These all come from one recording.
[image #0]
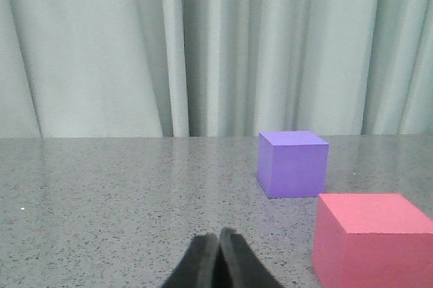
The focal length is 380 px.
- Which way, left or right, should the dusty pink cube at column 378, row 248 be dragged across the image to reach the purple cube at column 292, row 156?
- Left
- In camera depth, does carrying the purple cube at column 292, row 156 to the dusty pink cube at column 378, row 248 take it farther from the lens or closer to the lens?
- Closer
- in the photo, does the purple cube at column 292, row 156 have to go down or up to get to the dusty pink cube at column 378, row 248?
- Down
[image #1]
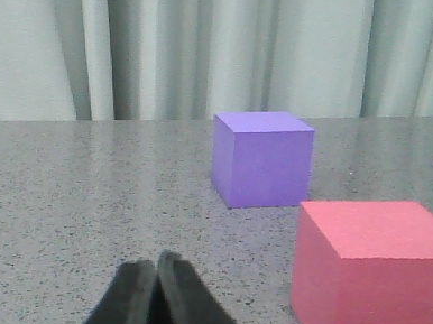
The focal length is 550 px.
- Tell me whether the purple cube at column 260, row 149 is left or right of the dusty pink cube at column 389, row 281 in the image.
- Left
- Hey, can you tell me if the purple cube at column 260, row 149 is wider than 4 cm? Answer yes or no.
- Yes
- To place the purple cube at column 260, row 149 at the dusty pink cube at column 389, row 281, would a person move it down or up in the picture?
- Down
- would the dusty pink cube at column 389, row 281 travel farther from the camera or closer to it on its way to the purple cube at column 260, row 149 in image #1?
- Farther
